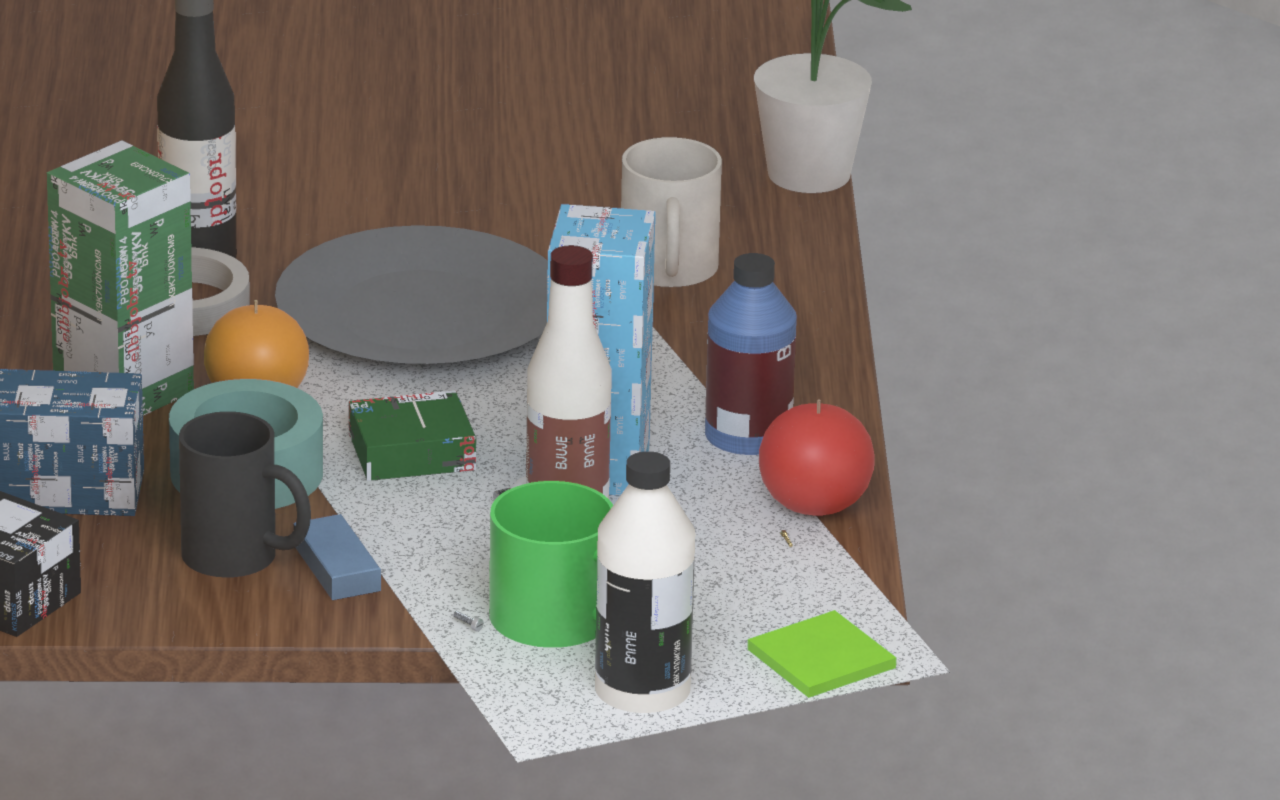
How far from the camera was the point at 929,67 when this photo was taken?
7068 mm

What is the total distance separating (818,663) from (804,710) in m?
1.74

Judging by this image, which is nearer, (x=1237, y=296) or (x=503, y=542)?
(x=503, y=542)

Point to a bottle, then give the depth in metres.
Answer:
[749,357], 4.289 metres

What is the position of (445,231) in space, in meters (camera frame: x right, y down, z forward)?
(-0.153, -0.133, 4.593)

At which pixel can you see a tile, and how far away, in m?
[821,653], 4.071 m

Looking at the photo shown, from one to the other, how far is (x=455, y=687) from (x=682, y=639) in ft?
6.01

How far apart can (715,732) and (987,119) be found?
1407 mm

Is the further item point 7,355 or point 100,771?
point 100,771

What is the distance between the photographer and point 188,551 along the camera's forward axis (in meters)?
4.17

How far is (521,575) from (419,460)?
247 mm

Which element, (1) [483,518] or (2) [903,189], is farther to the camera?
(2) [903,189]

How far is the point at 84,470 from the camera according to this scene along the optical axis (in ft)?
13.83

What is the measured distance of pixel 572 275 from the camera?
4097 millimetres

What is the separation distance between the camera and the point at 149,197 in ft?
14.05

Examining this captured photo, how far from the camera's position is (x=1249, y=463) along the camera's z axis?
6.24 metres

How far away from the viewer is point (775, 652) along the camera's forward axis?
4071mm

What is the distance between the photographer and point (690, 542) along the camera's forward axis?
3971 millimetres

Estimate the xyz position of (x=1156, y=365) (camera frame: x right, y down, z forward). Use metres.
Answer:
(0.569, -0.038, 6.428)
